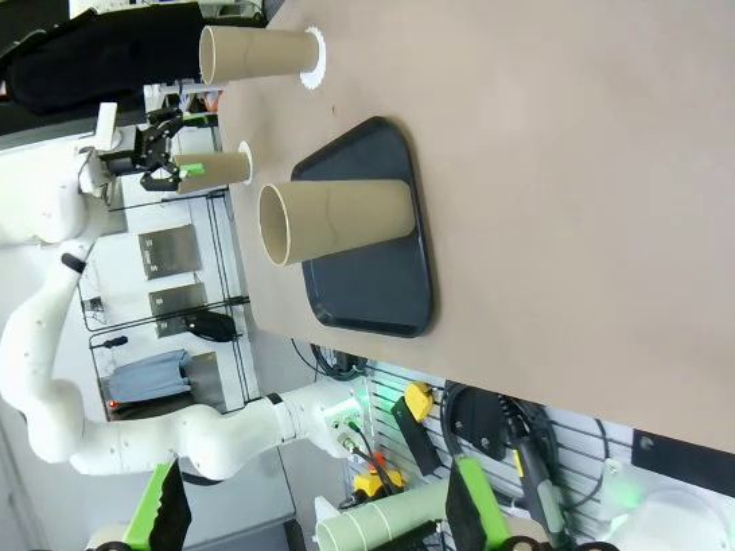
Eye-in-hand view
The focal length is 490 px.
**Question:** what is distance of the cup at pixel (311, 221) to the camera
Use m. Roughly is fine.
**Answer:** around 0.46 meters

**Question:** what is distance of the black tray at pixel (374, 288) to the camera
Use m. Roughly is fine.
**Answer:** around 0.64 meters

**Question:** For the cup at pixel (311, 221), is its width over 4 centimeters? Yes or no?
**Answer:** yes

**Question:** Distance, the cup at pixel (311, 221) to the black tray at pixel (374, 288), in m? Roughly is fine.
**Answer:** around 0.21 meters

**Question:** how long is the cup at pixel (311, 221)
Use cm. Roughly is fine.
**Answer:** around 17 centimeters

